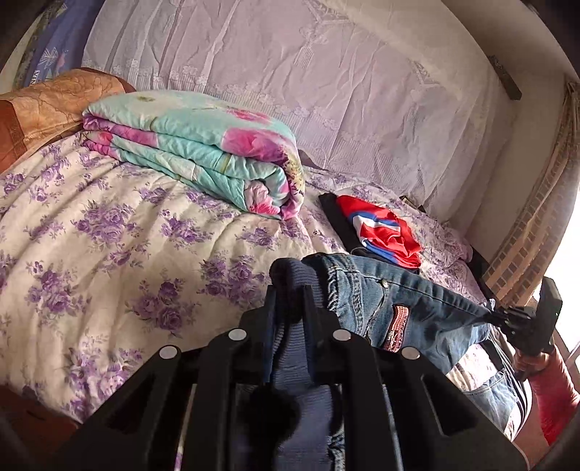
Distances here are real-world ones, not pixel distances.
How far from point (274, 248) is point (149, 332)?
0.612 feet

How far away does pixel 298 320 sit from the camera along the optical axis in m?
0.113

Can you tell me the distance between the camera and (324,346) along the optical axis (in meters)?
0.074

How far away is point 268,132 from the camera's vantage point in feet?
1.275

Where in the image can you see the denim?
(399, 301)

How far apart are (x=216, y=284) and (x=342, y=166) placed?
671 millimetres

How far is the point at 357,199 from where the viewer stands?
1.800 ft

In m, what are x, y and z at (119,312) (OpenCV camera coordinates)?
(-0.124, 0.055, 0.123)

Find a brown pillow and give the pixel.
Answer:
(47, 105)

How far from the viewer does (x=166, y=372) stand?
55 millimetres

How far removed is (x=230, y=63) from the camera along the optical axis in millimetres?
506

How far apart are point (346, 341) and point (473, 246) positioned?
1275 millimetres

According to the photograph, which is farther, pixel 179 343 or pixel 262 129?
pixel 262 129

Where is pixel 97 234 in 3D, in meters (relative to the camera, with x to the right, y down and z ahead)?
(-0.180, -0.003, 0.154)

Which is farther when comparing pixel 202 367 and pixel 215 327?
pixel 215 327

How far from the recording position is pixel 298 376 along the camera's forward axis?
0.095 m

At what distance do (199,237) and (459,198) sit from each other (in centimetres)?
109.8

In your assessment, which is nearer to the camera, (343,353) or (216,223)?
(343,353)

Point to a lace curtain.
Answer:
[326,91]

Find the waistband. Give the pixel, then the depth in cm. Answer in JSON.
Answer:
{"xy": [290, 275], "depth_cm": 12.9}

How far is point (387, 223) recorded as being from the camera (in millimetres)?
525
